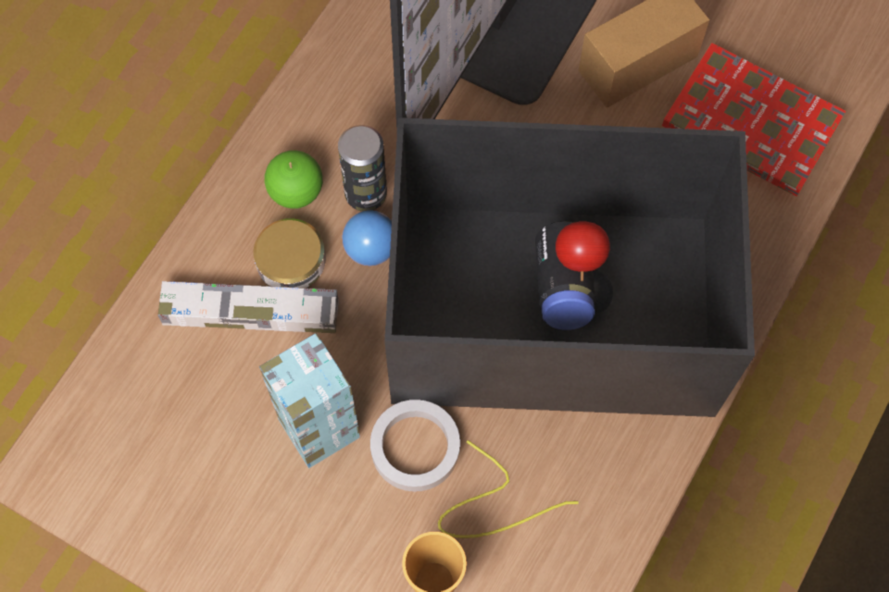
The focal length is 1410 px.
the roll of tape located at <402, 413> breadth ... 0.10 metres.
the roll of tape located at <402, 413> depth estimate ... 1.62 metres.
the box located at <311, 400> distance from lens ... 1.45 metres.
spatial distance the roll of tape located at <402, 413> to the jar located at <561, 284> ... 0.24 metres.
